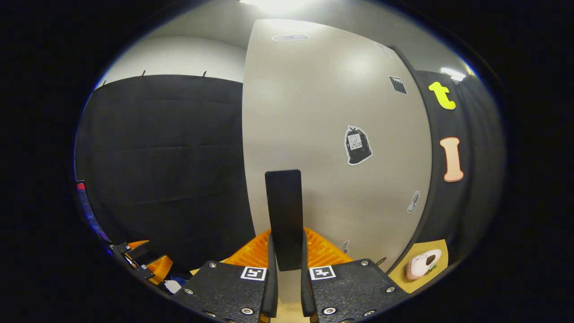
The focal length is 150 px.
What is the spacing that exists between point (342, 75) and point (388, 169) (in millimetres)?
151

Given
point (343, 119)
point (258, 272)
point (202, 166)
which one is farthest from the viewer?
point (202, 166)

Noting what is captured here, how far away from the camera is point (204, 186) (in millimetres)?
720

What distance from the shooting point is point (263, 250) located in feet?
0.325

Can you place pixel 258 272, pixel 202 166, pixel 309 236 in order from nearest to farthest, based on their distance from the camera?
pixel 258 272
pixel 309 236
pixel 202 166

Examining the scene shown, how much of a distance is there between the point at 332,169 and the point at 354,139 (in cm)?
4.7

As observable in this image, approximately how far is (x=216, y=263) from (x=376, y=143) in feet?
0.666

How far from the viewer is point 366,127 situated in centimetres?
14.8

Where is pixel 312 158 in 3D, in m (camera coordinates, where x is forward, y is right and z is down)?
(0.163, 0.029, -0.008)

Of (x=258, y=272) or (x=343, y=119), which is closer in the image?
(x=258, y=272)

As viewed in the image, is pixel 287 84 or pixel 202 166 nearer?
pixel 287 84

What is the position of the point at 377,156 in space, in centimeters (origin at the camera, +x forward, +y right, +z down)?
(14.8, 10.9, -1.1)

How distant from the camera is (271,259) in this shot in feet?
0.278

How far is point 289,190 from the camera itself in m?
0.125

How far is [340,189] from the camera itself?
0.158 m

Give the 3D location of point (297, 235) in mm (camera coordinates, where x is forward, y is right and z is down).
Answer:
(126, 10, 79)

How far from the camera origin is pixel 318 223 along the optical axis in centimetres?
16.8

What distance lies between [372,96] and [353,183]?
0.129 metres

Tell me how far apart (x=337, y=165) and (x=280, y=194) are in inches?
3.06

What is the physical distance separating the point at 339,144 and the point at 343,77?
4.17 inches

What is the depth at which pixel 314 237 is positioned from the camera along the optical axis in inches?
4.63

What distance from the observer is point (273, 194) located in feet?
0.404
